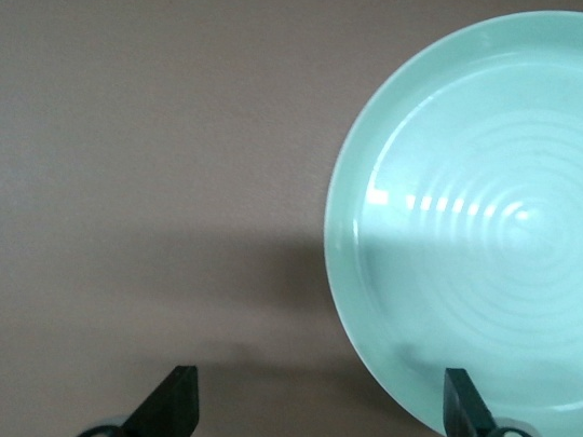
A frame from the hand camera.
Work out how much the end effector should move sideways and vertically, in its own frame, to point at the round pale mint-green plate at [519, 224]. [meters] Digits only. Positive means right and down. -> (0.086, -0.058)
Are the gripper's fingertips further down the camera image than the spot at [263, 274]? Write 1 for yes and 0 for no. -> 1
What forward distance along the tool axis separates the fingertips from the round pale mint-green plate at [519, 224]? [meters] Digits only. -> 0.027
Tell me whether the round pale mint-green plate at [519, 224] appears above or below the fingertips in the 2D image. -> above
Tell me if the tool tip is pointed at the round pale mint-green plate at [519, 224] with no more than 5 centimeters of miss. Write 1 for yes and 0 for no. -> 0
